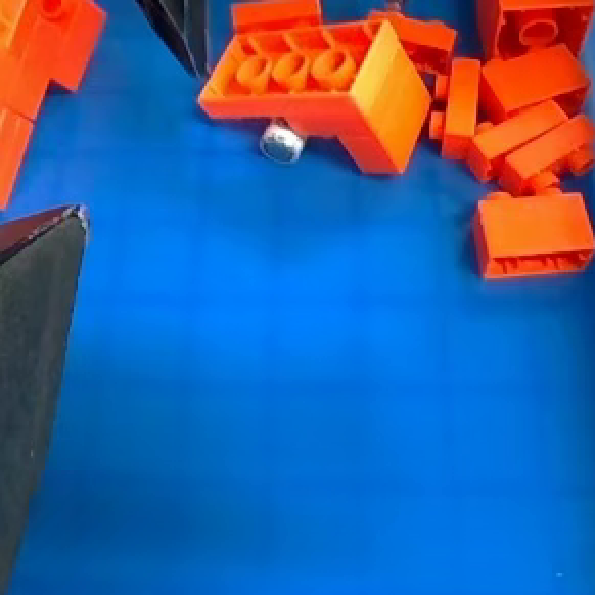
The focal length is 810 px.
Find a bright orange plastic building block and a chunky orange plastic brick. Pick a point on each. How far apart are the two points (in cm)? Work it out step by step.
Bright orange plastic building block: pixel (524, 238), depth: about 22.1 cm
Chunky orange plastic brick: pixel (546, 74), depth: about 24.1 cm
Gap across the image: about 4.9 cm
Depth gap = 24.1 - 22.1 = 2.0 cm
Straight-line distance = sqrt(gap across the image^2 + depth gap^2) = sqrt(4.9^2 + 2.0^2) = 5.3 cm
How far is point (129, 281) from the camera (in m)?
0.244
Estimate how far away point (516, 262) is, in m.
0.227
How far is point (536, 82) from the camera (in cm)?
24.0
